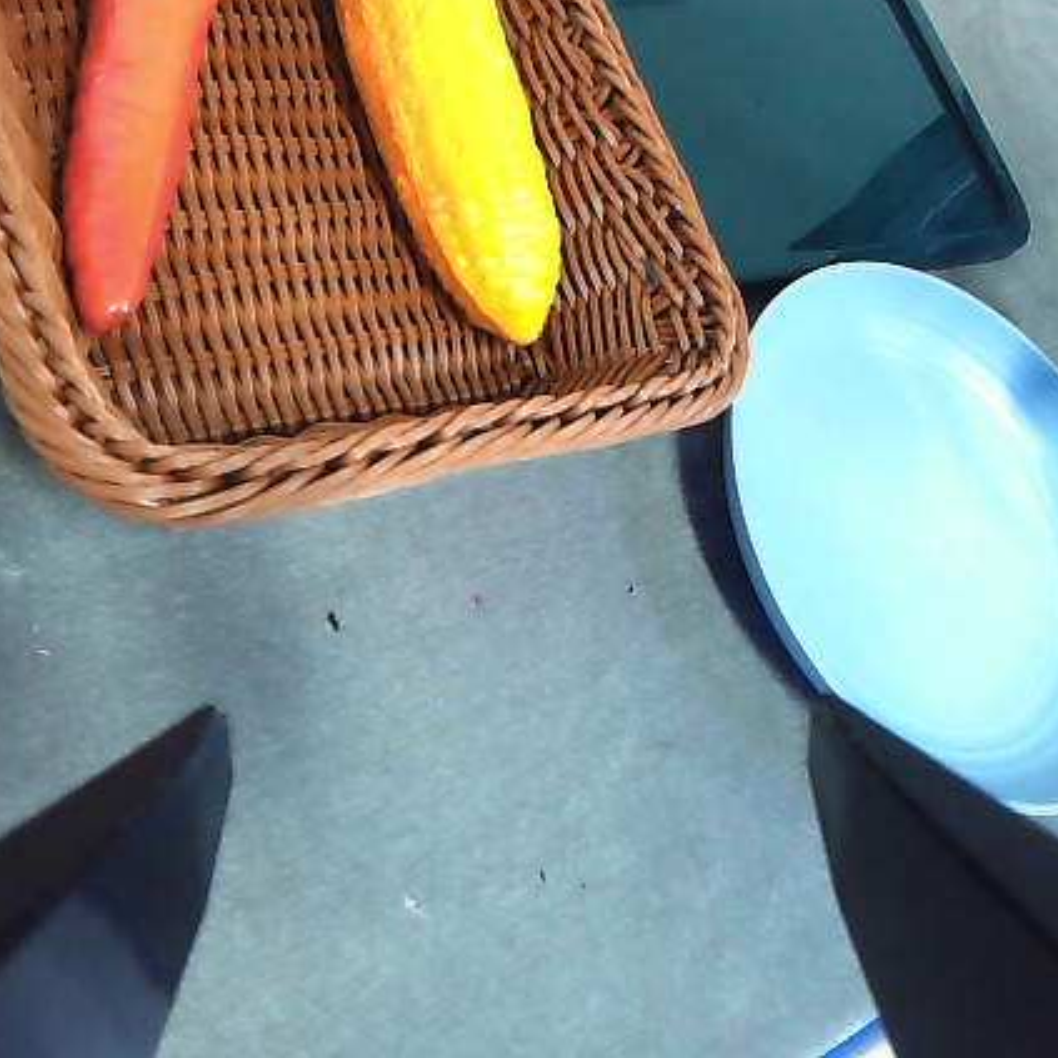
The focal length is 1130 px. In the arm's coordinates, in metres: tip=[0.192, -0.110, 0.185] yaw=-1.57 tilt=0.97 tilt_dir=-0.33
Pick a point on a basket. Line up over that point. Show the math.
Basket: pixel (296, 368)
Going straight down, the gripper lands at: (207, 949)
Gap right in the picture ≈ 0.000 m
Gap up in the picture ≈ 0.144 m
Picture right, in the arm's axes = (cos(yaw), sin(yaw)) = (cos(-1.57), sin(-1.57)) = (0.001, -1.000)
Picture up, in the arm's axes = (-sin(yaw), cos(yaw)) = (1.000, 0.001)
Move = gap right × picture right + gap up × picture up = 0.000 × (0.001, -1.000) + 0.144 × (1.000, 0.001) = (0.144, 0.000) m
Target = tip + move = (0.192, -0.110) + (0.144, 0.000) = (0.336, -0.110) m
Distance to move = √(0.144² + 0.000²) = 0.144 m
Lined up before moving (within 0.02 m)? 0.144 ≥ 0.02, so no
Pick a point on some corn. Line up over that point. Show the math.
Corn: pixel (418, 18)
Going straight down, the gripper lands at: (207, 949)
Gap right in the picture ≈ 0.013 m
Gap up in the picture ≈ 0.240 m
Picture right, in the arm's axes = (cos(yaw), sin(yaw)) = (cos(-1.57), sin(-1.57)) = (0.001, -1.000)
Picture up, in the arm's axes = (-sin(yaw), cos(yaw)) = (1.000, 0.001)
Move = gap right × picture right + gap up × picture up = 0.013 × (0.001, -1.000) + 0.240 × (1.000, 0.001) = (0.240, -0.013) m
Target = tip + move = (0.192, -0.110) + (0.240, -0.013) = (0.432, -0.123) m
Distance to move = √(0.240² + (-0.013)²) = 0.240 m
Lined up before moving (within 0.02 m)? 0.240 ≥ 0.02, so no
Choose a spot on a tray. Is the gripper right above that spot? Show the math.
Tray: pixel (824, 121)
Going straight down, the gripper lands at: (207, 949)
Gap right in the picture ≈ 0.214 m
Gap up in the picture ≈ 0.340 m
Picture right, in the arm's axes = (cos(yaw), sin(yaw)) = (cos(-1.57), sin(-1.57)) = (0.001, -1.000)
Picture up, in the arm's axes = (-sin(yaw), cos(yaw)) = (1.000, 0.001)
Move = gap right × picture right + gap up × picture up = 0.214 × (0.001, -1.000) + 0.340 × (1.000, 0.001) = (0.340, -0.214) m
Target = tip + move = (0.192, -0.110) + (0.340, -0.214) = (0.532, -0.324) m
Distance to move = √(0.340² + (-0.214)²) = 0.402 m
Lined up (within 0.02 m)? 0.402 ≥ 0.02, so no
